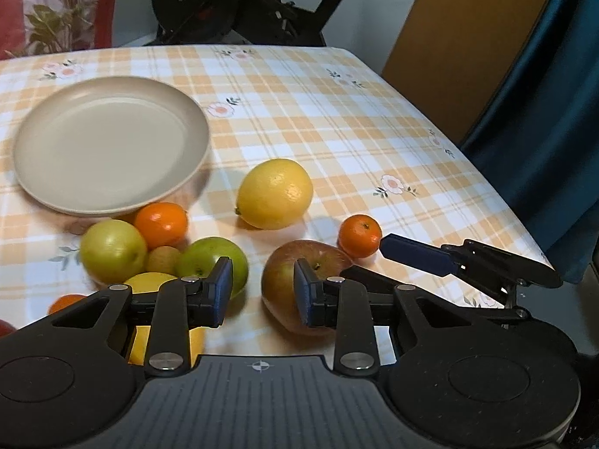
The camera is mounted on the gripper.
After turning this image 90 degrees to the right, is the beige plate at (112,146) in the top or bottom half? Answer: top
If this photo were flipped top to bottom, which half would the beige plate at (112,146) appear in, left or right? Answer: left
